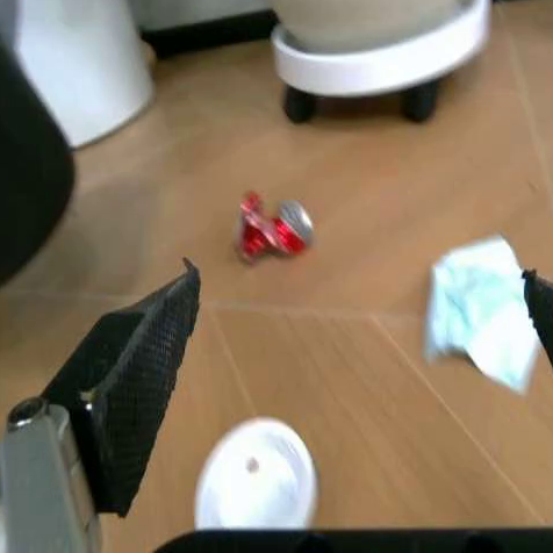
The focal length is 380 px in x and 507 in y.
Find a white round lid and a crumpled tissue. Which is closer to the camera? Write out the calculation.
White round lid: at (258, 489), depth ≈ 30.9 cm
Crumpled tissue: at (481, 310), depth ≈ 36.8 cm
Depths: 30.9 < 36.8
Answer: white round lid
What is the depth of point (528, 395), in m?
0.323
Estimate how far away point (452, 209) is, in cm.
48.9
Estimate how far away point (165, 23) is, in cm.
119.2
